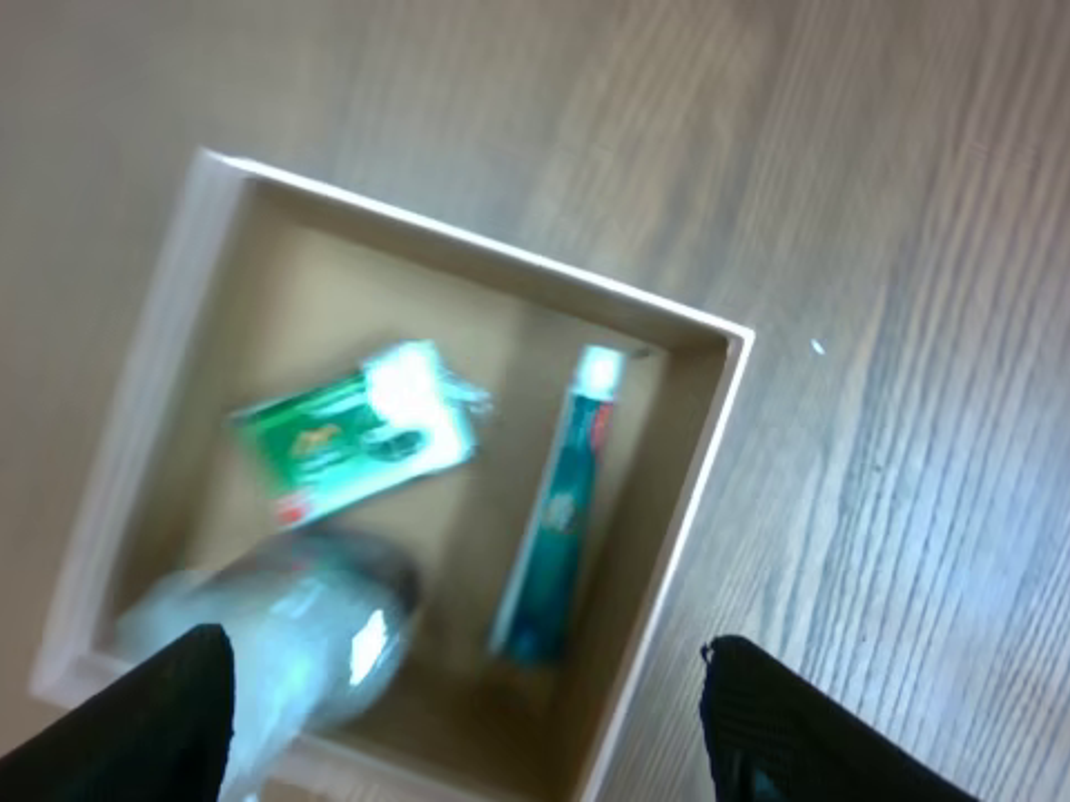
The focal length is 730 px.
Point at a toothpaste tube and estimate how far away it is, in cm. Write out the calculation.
Position in the image: (538, 602)
Edge pixels: (522, 663), (601, 347)
Apparent span = √((601 - 522)² + (663 - 347)²) = 326 px
True span ≈ 15.4 cm
Depth = focal length × true span / apparent span = 730 × 15.4 / 326 = 34.5 cm
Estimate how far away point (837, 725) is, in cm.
6.8
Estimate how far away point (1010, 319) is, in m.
0.337
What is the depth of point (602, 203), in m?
0.342
